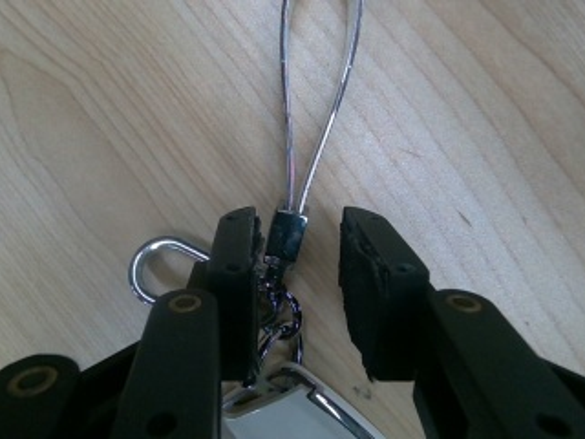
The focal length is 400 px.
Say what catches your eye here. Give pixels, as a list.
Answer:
- keyring (287, 235)

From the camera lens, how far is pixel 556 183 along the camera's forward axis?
120 millimetres

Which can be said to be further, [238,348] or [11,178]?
[11,178]

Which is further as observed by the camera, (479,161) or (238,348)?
(479,161)

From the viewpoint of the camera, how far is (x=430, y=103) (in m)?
0.12

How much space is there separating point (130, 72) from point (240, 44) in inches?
1.35

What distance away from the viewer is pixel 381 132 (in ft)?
0.39

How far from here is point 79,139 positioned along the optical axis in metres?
0.12

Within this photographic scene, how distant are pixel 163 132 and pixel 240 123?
2.4cm

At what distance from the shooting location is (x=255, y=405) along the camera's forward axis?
0.11m

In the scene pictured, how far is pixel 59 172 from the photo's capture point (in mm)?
119

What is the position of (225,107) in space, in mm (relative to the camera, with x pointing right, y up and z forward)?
(-20, 34, 118)

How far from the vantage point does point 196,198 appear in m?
0.12

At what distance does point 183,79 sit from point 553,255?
0.399ft

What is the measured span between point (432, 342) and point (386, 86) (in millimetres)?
78

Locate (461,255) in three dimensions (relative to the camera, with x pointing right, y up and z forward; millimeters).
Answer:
(50, -11, 122)

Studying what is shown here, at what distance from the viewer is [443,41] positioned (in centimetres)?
11.8

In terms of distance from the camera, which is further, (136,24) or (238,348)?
(136,24)
